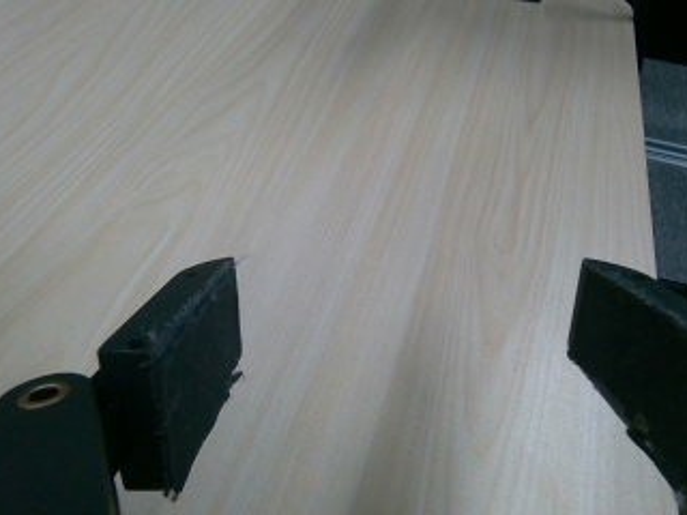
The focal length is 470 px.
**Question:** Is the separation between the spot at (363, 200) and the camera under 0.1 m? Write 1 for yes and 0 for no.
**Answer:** 0

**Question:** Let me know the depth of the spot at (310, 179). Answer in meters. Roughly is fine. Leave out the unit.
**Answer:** 0.25

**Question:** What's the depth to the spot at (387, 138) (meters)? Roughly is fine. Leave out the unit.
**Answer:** 0.27

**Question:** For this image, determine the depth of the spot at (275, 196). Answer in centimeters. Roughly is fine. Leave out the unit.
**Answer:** 24

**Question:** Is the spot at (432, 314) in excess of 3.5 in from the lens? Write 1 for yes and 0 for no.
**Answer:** 1

